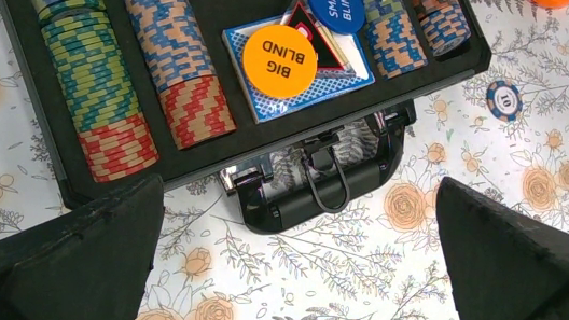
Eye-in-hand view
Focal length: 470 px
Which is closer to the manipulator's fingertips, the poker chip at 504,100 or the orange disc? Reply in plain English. Looking at the poker chip at 504,100 and the orange disc, the one closer to the robot's fingers is the orange disc.
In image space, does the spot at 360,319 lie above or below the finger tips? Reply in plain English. The spot at 360,319 appears below the finger tips in the shot.
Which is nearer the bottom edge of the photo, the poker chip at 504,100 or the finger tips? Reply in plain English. The finger tips are closer to the bottom edge than the poker chip at 504,100.
